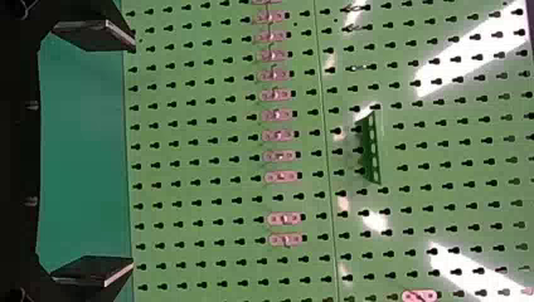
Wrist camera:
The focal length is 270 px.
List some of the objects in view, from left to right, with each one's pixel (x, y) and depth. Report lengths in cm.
1. pink metal bracket: [266, 55]; 67.1 cm
2. pink metal bracket: [267, 16]; 67.6 cm
3. pink metal bracket: [268, 156]; 66.0 cm
4. pink metal bracket: [270, 35]; 67.3 cm
5. pink metal bracket: [273, 176]; 65.4 cm
6. pink metal bracket: [273, 74]; 66.7 cm
7. pink metal bracket: [275, 95]; 66.4 cm
8. pink metal bracket: [276, 219]; 64.9 cm
9. pink metal bracket: [280, 135]; 65.8 cm
10. pink metal bracket: [282, 113]; 66.3 cm
11. pink metal bracket: [289, 239]; 64.1 cm
12. metal hook: [349, 28]; 66.6 cm

